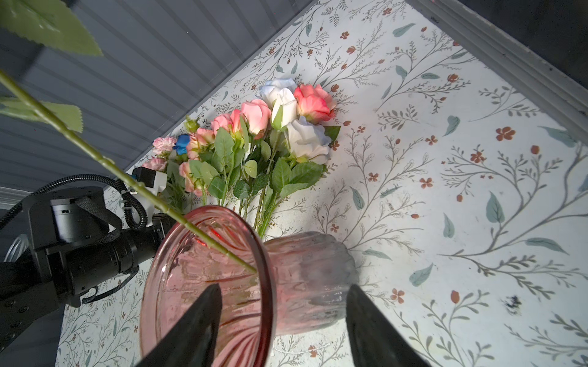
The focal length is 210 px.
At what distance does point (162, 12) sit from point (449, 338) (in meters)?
0.671

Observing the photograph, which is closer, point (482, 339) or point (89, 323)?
point (482, 339)

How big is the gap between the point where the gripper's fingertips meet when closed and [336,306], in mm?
136

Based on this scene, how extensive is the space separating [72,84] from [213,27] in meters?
0.352

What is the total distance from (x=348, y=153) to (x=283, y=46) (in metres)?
0.304

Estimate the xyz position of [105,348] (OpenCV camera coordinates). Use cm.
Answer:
(-41.0, 36.7, 47.3)

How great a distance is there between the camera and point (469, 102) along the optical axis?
26.0cm

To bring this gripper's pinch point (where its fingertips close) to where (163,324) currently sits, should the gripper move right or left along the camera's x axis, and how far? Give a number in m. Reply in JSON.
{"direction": "left", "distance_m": 0.075}

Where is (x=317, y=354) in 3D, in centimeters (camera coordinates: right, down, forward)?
(4.4, 21.1, 26.4)

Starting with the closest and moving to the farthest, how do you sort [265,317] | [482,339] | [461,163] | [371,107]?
[265,317] < [482,339] < [461,163] < [371,107]

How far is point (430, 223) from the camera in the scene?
0.245 metres

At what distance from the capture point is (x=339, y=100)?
35.6cm

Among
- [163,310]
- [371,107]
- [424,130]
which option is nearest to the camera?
[163,310]

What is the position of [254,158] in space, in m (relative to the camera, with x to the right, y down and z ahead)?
(-0.050, -0.032, 0.355)

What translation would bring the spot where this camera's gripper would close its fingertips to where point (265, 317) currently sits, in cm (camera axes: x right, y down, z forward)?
(-0.7, 0.6, -0.5)

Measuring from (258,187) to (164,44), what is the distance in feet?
1.316

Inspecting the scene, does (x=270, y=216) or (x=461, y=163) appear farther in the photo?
(x=270, y=216)

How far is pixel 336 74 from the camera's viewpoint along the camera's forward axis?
0.375m

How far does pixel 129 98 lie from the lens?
545 mm

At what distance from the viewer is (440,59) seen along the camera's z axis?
0.961ft

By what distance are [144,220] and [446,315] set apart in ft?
1.387

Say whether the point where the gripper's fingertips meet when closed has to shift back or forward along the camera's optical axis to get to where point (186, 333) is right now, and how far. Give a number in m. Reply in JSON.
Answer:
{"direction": "back", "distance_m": 0.030}

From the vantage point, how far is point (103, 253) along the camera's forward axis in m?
0.279

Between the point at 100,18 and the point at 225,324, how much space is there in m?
0.568

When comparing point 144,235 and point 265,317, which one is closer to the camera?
point 265,317

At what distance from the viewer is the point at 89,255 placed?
0.875ft

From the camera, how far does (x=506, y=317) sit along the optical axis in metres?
0.196
